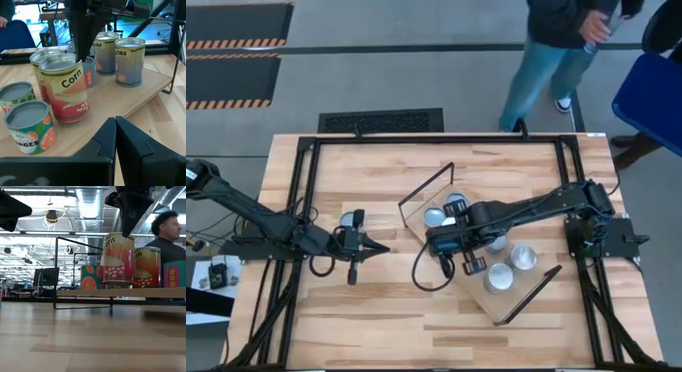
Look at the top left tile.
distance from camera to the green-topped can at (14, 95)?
12.0 inches
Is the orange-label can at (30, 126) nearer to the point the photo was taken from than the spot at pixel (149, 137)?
no
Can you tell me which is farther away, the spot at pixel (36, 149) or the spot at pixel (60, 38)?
the spot at pixel (60, 38)
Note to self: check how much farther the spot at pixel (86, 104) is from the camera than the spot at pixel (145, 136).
8.7 inches
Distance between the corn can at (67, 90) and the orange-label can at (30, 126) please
3.0 inches
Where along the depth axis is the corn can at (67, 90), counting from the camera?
10.4 inches
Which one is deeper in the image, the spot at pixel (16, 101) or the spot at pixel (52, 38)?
the spot at pixel (52, 38)
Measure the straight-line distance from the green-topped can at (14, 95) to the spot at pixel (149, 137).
11.1 inches
